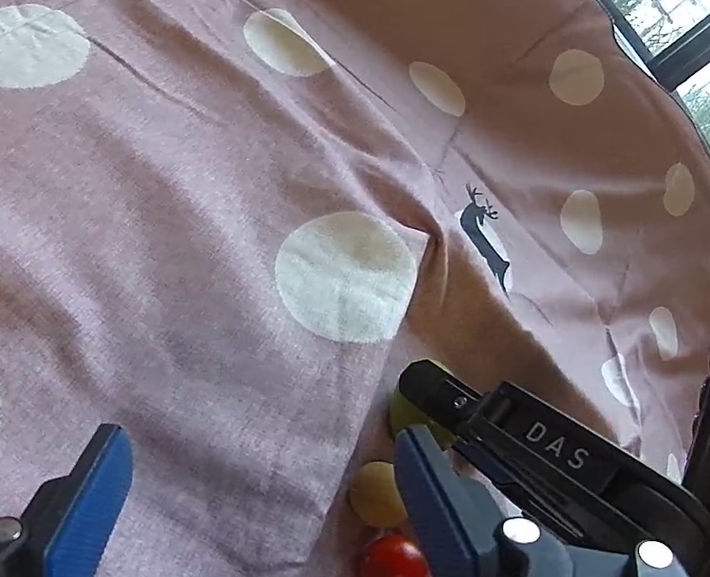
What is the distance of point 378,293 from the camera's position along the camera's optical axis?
214mm

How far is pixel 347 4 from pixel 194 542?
0.46 metres

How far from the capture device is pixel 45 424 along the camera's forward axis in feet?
0.41

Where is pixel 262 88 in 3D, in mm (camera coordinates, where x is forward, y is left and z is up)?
(251, 48, 111)

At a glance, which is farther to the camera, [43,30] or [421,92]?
[421,92]

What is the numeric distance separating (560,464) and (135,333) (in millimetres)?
144

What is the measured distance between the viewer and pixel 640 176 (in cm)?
49.7

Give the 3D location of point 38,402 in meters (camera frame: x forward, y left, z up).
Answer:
(0.128, 0.099, -0.036)

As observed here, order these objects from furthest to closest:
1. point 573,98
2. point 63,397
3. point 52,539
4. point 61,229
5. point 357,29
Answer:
point 573,98 → point 357,29 → point 61,229 → point 63,397 → point 52,539

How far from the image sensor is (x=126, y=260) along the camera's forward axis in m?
0.17

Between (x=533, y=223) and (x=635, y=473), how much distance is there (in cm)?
35.2

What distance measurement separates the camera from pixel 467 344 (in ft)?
0.89

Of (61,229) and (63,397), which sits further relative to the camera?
(61,229)

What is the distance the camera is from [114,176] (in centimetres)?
18.0

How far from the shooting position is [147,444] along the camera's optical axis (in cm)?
14.0

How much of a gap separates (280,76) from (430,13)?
250 millimetres

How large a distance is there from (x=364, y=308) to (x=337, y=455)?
6.8 cm

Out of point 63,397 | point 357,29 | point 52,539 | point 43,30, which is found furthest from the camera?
point 357,29

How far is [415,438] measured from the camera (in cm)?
10.9

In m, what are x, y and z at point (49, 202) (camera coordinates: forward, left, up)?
(0.157, 0.114, 0.034)

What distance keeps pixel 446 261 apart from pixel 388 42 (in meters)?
0.28

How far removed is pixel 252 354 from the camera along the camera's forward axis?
17.5 centimetres

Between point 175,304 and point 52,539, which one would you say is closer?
point 52,539
